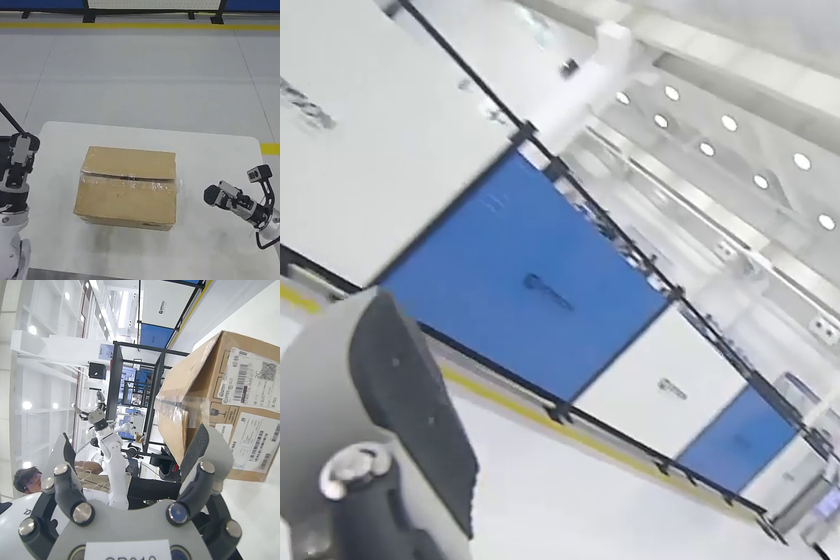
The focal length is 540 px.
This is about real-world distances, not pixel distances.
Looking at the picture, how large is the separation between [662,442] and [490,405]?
1740 millimetres

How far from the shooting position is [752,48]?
30.835 ft

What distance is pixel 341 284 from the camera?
8.257 ft

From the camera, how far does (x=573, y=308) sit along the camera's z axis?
307.6cm

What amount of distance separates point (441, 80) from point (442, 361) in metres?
1.39

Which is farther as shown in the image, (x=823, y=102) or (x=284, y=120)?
(x=823, y=102)

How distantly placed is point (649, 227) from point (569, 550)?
7153mm

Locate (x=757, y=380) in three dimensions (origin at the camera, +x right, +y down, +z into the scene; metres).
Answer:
(1.616, 0.835, 4.211)

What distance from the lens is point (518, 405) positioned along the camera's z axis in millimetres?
3195

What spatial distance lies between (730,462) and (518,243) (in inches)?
127.33

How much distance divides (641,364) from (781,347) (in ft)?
17.79

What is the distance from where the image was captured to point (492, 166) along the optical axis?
8.151 ft

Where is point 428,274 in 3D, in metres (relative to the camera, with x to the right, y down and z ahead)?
(-0.595, -0.026, 2.641)

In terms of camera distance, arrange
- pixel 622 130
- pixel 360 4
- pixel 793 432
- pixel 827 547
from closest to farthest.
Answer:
pixel 360 4 → pixel 793 432 → pixel 827 547 → pixel 622 130

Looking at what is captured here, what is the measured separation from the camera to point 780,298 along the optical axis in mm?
8432

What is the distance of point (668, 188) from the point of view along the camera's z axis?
30.302 ft

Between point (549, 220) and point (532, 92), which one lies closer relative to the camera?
point (549, 220)

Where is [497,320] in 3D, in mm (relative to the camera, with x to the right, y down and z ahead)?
(-315, 210, 2918)

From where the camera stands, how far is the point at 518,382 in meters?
3.19

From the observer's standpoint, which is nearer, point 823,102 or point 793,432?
point 793,432

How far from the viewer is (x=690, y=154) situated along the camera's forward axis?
10.01 metres

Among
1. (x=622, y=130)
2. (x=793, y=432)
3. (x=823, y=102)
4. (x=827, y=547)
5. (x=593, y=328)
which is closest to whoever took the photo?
(x=593, y=328)

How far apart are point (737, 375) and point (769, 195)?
6475 millimetres
